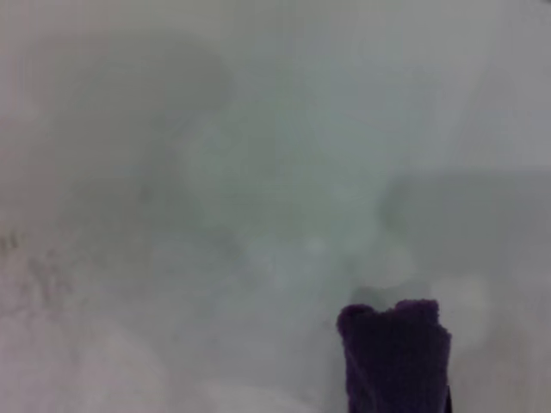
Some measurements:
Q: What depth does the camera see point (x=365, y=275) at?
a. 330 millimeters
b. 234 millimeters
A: b
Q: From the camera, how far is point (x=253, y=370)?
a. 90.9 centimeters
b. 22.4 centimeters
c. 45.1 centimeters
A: b
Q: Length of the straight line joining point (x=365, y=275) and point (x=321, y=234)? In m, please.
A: 0.027 meters
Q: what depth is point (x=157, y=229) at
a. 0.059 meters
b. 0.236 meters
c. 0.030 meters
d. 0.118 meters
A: b
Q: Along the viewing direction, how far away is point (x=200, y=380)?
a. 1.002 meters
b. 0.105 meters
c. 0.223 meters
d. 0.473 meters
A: c
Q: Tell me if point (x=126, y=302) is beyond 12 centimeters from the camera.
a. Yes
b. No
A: a
